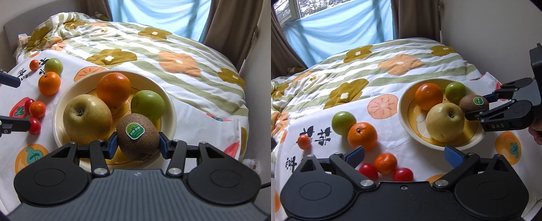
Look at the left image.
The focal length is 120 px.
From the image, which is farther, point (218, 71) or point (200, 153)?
point (218, 71)

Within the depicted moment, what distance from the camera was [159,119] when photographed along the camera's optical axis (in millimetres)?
213

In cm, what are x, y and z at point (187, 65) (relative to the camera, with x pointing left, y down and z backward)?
(-30.6, -22.9, -69.3)

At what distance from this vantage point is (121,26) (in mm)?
1066

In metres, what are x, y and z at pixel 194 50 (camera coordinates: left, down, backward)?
(-0.441, -0.403, -0.829)

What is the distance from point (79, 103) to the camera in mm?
152

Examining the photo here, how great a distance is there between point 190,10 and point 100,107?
147.5 centimetres

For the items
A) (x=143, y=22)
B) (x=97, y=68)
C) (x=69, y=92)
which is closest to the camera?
(x=69, y=92)

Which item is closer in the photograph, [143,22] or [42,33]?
[42,33]

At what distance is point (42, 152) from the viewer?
0.163 m

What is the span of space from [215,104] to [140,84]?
0.434 m

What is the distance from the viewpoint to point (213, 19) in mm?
838

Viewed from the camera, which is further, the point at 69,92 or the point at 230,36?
the point at 230,36

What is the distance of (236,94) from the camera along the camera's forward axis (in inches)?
20.53

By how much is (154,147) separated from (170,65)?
63.5 centimetres

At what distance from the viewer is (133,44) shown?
82.0 centimetres

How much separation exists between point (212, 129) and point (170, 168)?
0.670 feet

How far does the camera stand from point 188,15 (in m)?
1.057

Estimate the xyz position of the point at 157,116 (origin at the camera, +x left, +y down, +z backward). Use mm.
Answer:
(-30, 18, -187)

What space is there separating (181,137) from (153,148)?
0.109 m

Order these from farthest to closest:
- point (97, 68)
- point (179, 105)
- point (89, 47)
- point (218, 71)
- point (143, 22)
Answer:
point (143, 22)
point (89, 47)
point (218, 71)
point (97, 68)
point (179, 105)

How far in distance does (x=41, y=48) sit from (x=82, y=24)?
507 millimetres

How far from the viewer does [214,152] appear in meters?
0.073
